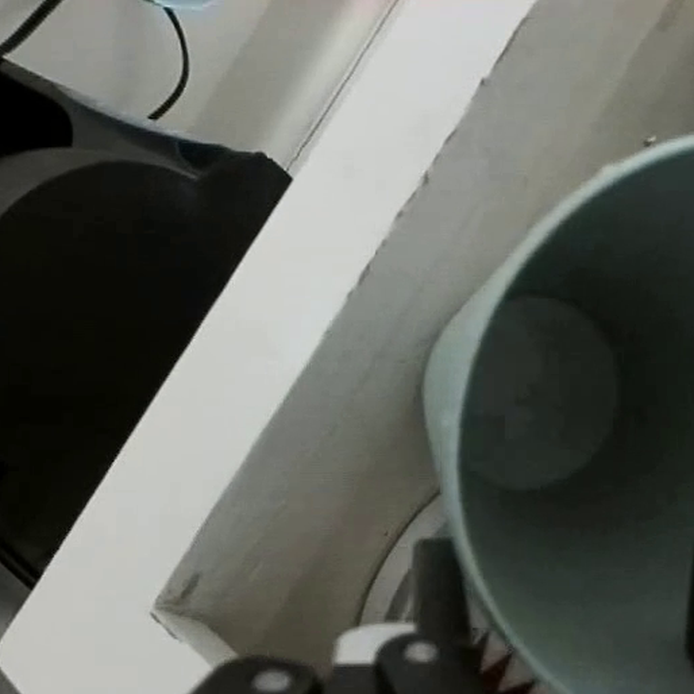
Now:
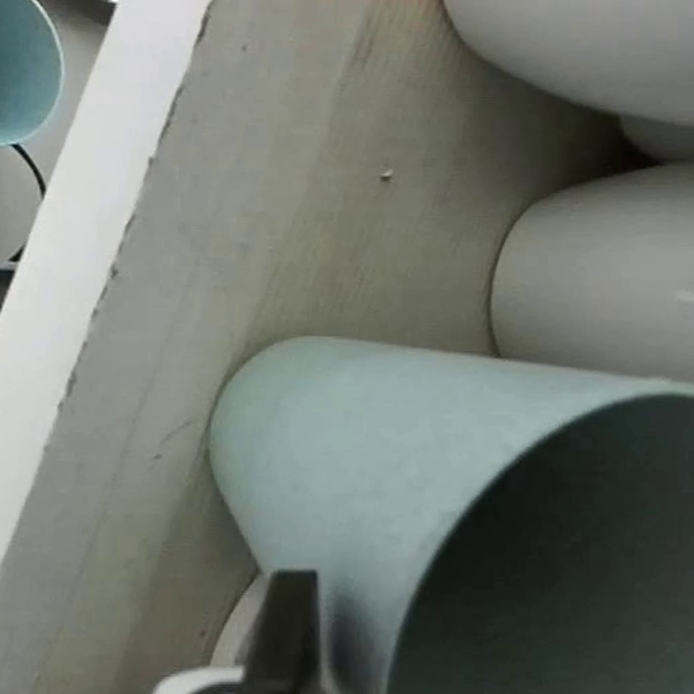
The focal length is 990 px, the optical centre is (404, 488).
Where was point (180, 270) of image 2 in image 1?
[472, 191]
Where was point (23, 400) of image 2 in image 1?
[308, 282]
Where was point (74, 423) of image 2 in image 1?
[355, 314]
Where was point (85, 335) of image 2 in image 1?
[386, 234]
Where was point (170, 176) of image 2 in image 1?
[493, 100]
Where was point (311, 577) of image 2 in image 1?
on the gripper
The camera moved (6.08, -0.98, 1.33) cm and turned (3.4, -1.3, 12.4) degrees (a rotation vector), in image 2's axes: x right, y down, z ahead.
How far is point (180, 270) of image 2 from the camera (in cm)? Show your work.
Match in image 1: (472, 191)
Lens distortion: small
Corrected for the turn = (472, 191) rotated by (-3.4, 1.3, -12.4) degrees = (435, 243)
Shift in x = 435 - 180 = 255 px
Pixels from centre = 435 - 404 = 31 px
Depth = (focal length · move right - pixels from centre · move ahead) / shift = (990 · 6.08 - 31 · 1.33) / 255 = (6019.2 - 41.23) / 255 = 5977.97 / 255 = 23.4 cm
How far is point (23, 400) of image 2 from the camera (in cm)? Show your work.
Match in image 1: (308, 282)
Lens distortion: small
Corrected for the turn = (308, 282) rotated by (-3.4, 1.3, -12.4) degrees = (296, 365)
Shift in x = 296 - 23 = 273 px
Pixels from centre = 296 - 404 = -108 px
Depth = (focal length · move right - pixels from centre · move ahead) / shift = (990 · 6.08 - (-108) · 1.33) / 273 = (6019.2 - (-143.64)) / 273 = 6162.84 / 273 = 22.6 cm
